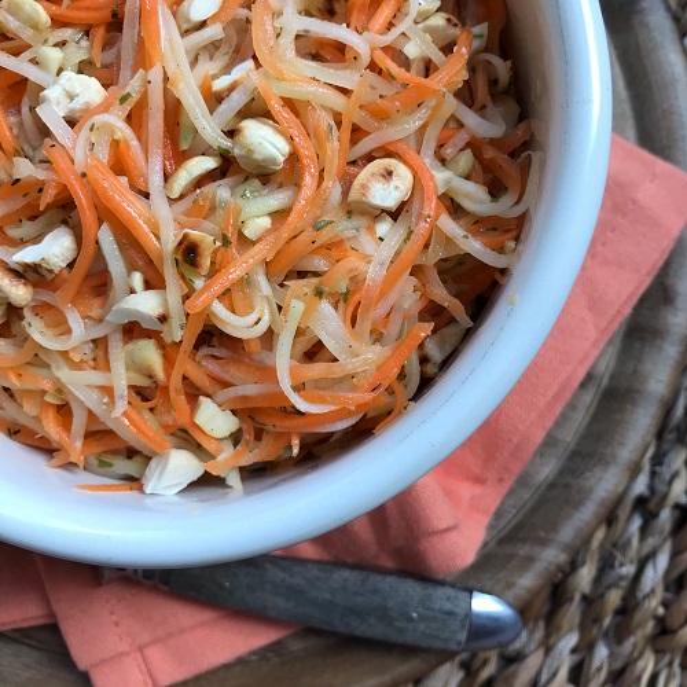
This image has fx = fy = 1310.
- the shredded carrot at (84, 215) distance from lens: 27.0 cm.
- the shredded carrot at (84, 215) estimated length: 3.1 cm.
